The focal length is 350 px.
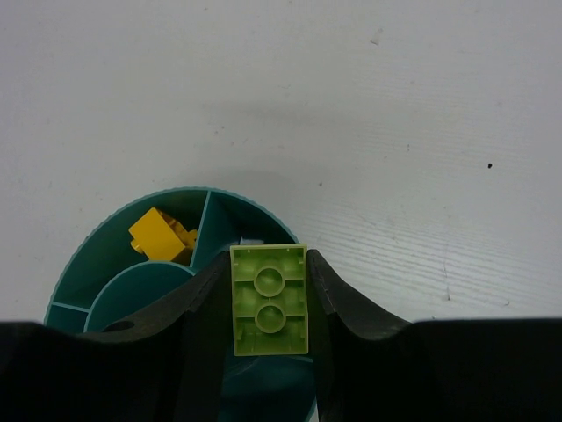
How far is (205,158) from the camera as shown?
0.994ft

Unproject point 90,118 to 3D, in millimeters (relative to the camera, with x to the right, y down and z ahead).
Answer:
(-188, -93, 337)

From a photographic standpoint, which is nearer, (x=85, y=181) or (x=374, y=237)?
(x=374, y=237)

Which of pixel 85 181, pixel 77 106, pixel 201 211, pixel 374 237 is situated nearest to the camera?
pixel 201 211

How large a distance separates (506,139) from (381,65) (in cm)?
11.8

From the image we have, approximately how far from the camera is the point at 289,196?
0.922 feet

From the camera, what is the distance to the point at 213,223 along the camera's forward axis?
20.0cm

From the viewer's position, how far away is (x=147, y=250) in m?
0.188

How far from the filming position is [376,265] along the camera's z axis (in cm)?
25.6

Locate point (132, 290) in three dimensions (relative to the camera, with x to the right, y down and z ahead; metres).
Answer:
(-0.075, 0.038, 0.172)

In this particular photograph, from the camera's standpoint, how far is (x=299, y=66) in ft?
1.033

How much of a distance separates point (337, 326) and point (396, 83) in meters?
0.274

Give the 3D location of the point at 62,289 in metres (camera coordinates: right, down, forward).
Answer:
(-0.121, 0.042, 0.189)

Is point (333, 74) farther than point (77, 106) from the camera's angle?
No

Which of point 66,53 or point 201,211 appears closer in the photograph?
point 201,211

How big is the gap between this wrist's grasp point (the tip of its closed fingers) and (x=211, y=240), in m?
0.062

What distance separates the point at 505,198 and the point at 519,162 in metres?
0.032

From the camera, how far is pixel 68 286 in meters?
0.193

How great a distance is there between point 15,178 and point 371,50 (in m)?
0.357

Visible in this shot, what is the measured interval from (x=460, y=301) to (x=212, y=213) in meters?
0.180

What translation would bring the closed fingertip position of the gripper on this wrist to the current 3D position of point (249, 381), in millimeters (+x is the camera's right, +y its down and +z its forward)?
(-16, 90, 75)

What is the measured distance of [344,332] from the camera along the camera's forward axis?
6.4 centimetres

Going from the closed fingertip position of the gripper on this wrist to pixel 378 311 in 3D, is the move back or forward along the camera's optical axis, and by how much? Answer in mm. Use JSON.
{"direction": "back", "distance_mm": 67}

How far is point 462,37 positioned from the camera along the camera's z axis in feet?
0.977

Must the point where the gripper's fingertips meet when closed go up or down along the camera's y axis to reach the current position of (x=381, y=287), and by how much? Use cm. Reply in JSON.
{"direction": "down", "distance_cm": 3.4}

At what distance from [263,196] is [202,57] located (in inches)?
6.29

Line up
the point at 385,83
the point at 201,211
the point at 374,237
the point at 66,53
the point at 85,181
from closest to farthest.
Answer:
the point at 201,211 < the point at 374,237 < the point at 385,83 < the point at 85,181 < the point at 66,53
